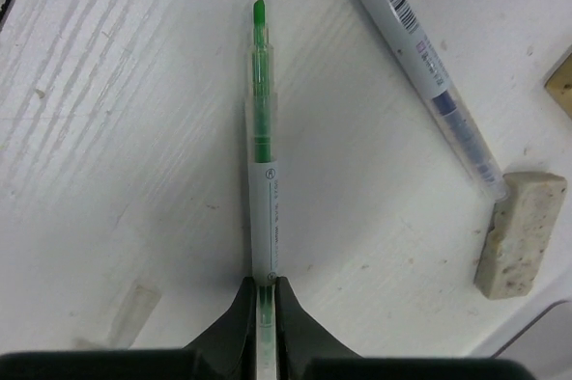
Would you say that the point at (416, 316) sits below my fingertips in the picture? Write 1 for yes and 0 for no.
1.
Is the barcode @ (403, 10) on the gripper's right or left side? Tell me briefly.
Right, that's it.
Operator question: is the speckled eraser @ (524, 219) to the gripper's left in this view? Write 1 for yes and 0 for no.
0
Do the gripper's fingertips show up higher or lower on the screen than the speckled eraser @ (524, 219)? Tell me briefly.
The gripper's fingertips are lower in the camera image.
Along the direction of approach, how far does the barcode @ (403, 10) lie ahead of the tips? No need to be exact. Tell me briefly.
The barcode @ (403, 10) is 38 millimeters ahead.
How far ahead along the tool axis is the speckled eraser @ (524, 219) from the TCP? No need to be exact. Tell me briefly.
15 millimeters or so.
